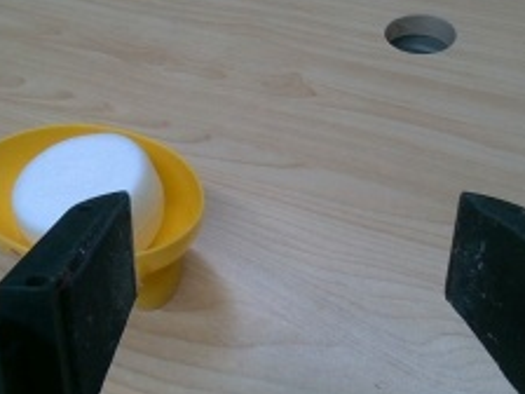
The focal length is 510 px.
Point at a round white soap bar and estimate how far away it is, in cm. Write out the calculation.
Location: (97, 165)
Edge pixels: (18, 182), (163, 195)
Span in pixels = √((163 − 18)² + (195 − 182)²) = 146 px
Actual span ≈ 6.6 cm
Distance = focal length × actual span ÷ span in pixels = 510 × 6.6 ÷ 146 = 23.1 cm
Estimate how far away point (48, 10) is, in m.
0.447
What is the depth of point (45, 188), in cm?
22.5
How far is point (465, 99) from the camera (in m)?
0.324
